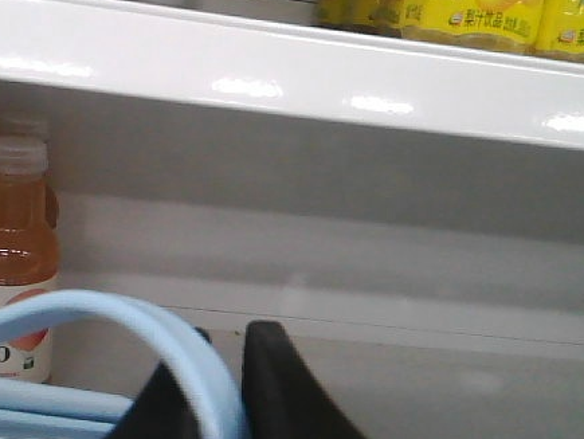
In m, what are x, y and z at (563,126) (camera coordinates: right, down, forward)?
(0.101, -0.035, 0.258)

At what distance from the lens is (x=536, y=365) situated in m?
0.709

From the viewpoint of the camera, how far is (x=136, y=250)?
630 mm

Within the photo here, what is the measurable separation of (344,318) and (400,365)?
0.244 feet

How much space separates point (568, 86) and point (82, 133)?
1.459 feet

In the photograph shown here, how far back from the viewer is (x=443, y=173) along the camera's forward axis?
2.132 feet

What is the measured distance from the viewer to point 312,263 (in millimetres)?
662

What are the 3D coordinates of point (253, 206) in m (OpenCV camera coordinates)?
(-0.037, -0.013, 0.635)

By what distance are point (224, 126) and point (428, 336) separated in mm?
305

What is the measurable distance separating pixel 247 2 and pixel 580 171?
36.4 centimetres

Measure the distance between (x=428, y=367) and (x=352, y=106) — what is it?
0.465 m

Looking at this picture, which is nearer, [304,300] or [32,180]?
[32,180]

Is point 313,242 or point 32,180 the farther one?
point 313,242

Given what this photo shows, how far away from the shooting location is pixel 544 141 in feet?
0.848

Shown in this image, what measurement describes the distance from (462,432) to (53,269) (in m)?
0.354

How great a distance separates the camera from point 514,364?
2.301ft

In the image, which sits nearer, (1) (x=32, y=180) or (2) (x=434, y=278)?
(1) (x=32, y=180)

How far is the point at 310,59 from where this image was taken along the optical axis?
0.774 ft

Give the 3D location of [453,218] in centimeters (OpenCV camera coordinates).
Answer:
(15.8, -0.2, 66.7)

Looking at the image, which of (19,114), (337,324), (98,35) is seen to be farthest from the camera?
(337,324)

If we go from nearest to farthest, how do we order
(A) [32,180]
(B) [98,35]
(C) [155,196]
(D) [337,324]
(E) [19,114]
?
(B) [98,35] < (A) [32,180] < (E) [19,114] < (C) [155,196] < (D) [337,324]

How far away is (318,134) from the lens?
0.621 m

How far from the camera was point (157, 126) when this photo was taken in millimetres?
597
